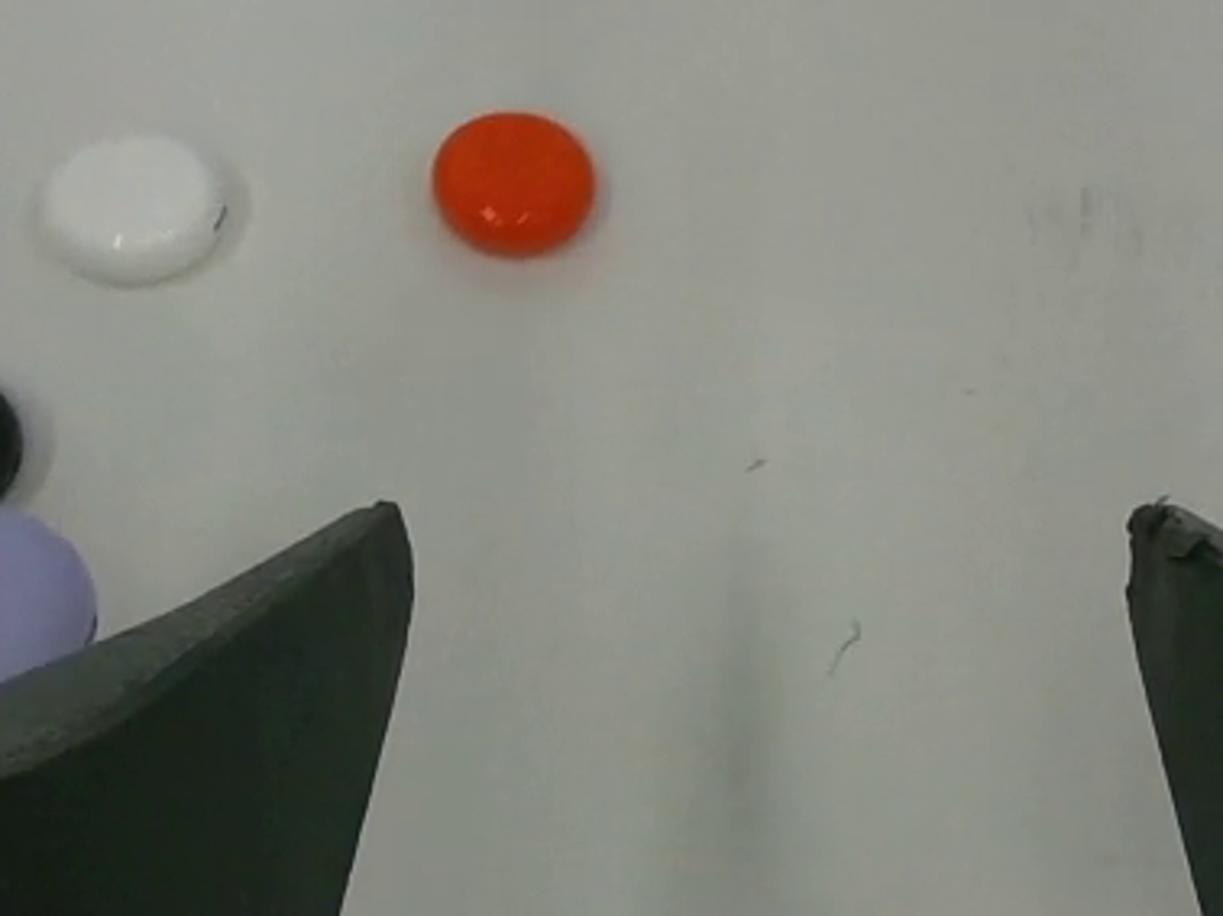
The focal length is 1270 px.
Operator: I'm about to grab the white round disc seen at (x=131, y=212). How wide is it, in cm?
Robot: approximately 5.1 centimetres
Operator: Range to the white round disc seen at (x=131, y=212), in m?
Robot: approximately 0.354 metres
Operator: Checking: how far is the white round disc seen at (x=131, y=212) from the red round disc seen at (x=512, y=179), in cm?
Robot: approximately 10.7 centimetres
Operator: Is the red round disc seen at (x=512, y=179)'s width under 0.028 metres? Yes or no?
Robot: no
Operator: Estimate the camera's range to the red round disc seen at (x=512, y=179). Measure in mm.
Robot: approximately 377 millimetres
